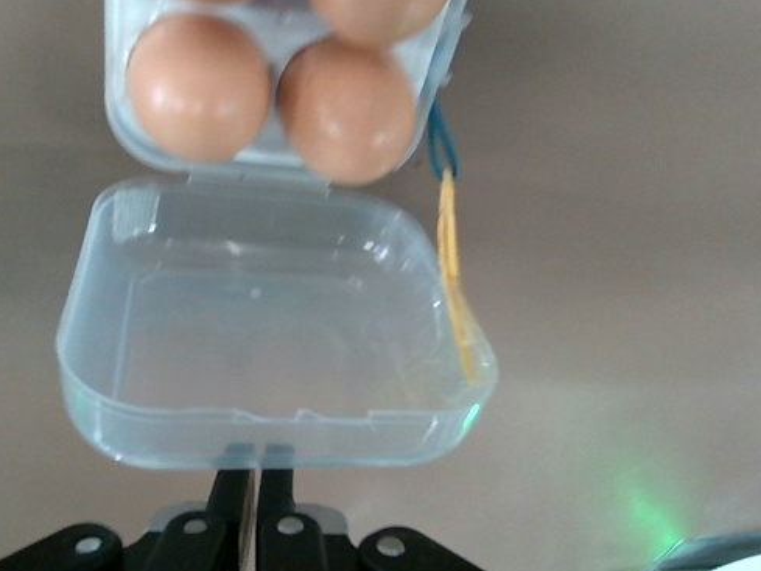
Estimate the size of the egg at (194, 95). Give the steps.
Physical size ≈ 4.0 cm
Edge pixels: (174, 156), (220, 19)
Size in pixels = sqrt((220 - 174)^2 + (156 - 19)^2) = 145 px
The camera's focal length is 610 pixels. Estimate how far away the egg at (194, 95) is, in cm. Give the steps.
Depth = focal length * physical size / size in pixels = 610 * 4.0 / 145 = 16.8 cm
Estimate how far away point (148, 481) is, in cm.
36.7
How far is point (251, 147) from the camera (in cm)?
19.3
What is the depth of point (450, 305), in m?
0.215
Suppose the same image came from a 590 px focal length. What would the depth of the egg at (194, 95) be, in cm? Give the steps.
Depth = focal length * physical size / size in pixels = 590 * 4.0 / 145 = 16.3 cm
